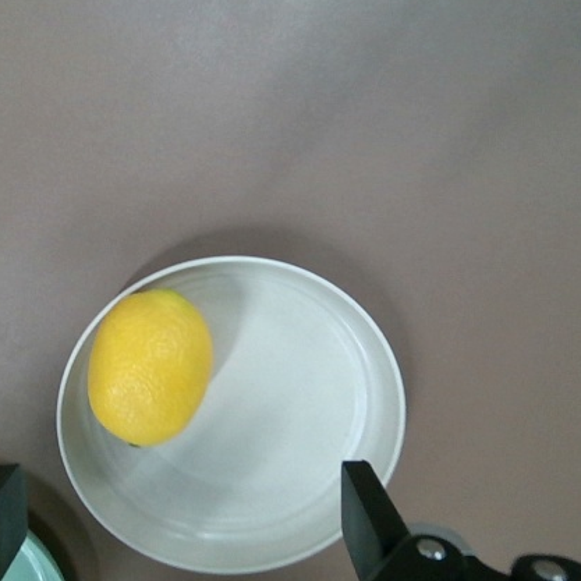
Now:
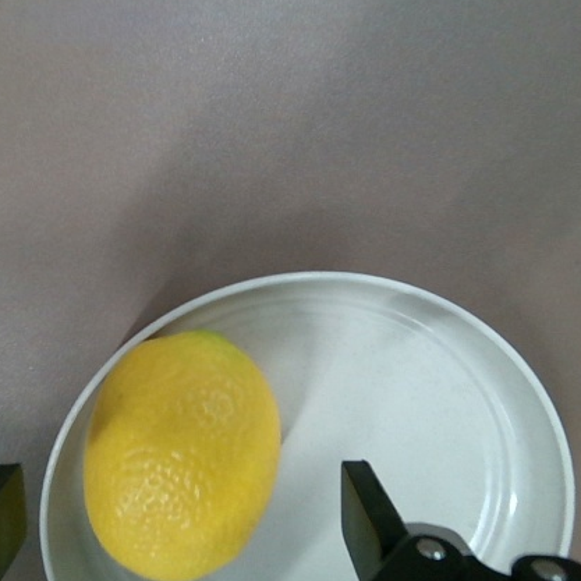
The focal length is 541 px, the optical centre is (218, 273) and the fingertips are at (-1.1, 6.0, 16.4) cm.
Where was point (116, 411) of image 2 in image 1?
[110, 333]
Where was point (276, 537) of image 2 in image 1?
[213, 432]
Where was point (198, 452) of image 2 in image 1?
[158, 359]
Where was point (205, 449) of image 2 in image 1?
[162, 357]
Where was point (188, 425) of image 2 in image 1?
[153, 343]
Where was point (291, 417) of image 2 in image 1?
[226, 352]
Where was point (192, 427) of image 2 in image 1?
[155, 344]
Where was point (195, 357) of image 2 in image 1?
[159, 303]
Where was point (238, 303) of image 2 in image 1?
[195, 273]
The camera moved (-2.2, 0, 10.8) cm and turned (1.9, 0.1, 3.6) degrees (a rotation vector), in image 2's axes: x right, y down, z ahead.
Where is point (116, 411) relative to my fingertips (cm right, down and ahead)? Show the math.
Same point in image 1: (110, 333)
Lens distortion: small
Without the rotation = (110, 333) rotated by (-1.9, -0.1, -3.6) degrees = (113, 358)
Shift in y = 358 - 411 = -53 px
Pixels from centre = 358 - 273 = 85 px
Depth = (focal length * move down - pixels from centre * move ahead) / shift = (541 * 0 - 85 * 10.8) / (-53) = (0 - 918) / (-53) = -918 / (-53) = 17.3 cm
Right of the camera = (x - centre x) * depth / focal length = (116 - 218) * 17.3 / 541 = -3.3 cm
Down from the camera = (y - centre y) * depth / focal length = (411 - 273) * 17.3 / 541 = 4.4 cm
From the fingertips = (right, down, depth) - fingertips = (-3.3, 4.4, 17.3) - (-1.1, 6.0, 16.4) = (-2.2, -1.6, 0.9) cm
If I closed now, would that point be between the fingertips? maybe
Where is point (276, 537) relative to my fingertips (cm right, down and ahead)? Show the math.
Same point in image 1: (213, 432)
Lens distortion: small
Without the rotation = (213, 432) rotated by (-1.9, -0.1, -3.6) degrees = (223, 452)
Shift in y = 452 - 537 = -85 px
Pixels from centre = 452 - 273 = 179 px
Depth = (focal length * move down - pixels from centre * move ahead) / shift = (541 * 0 - 179 * 10.8) / (-85) = (0 - 1933.2) / (-85) = -1933.2 / (-85) = 22.7 cm
Right of the camera = (x - centre x) * depth / focal length = (276 - 218) * 22.7 / 541 = 2.4 cm
Down from the camera = (y - centre y) * depth / focal length = (537 - 273) * 22.7 / 541 = 11.1 cm
From the fingertips = (right, down, depth) - fingertips = (2.4, 11.1, 22.7) - (-1.1, 6.0, 16.4) = (3.5, 5.1, 6.3) cm
If I closed now, would that point be between the fingertips? no
